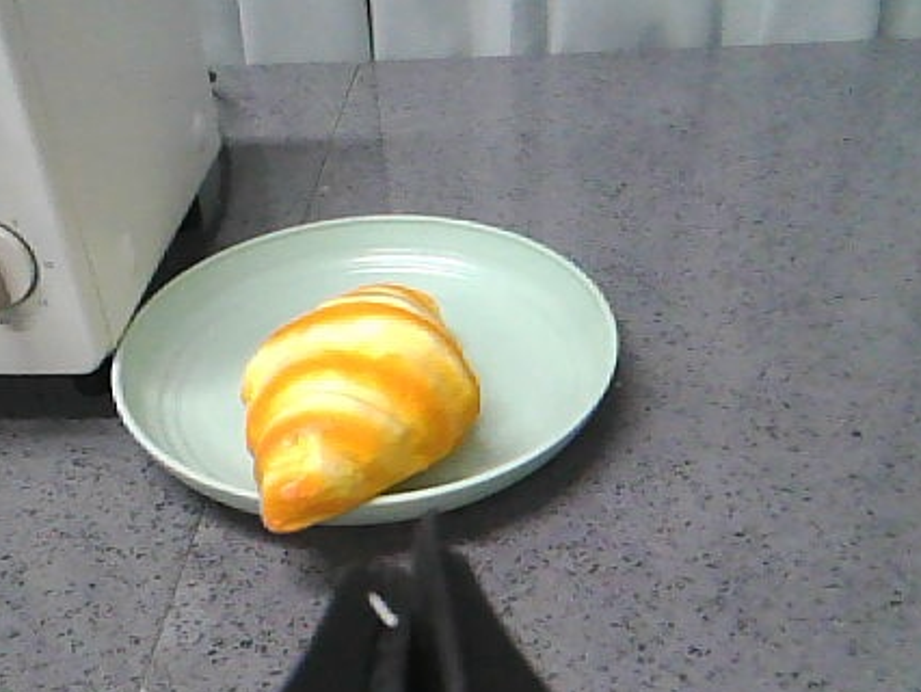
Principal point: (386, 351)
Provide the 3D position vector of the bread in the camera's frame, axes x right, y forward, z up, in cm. (-0.8, 33.8, -1.3)
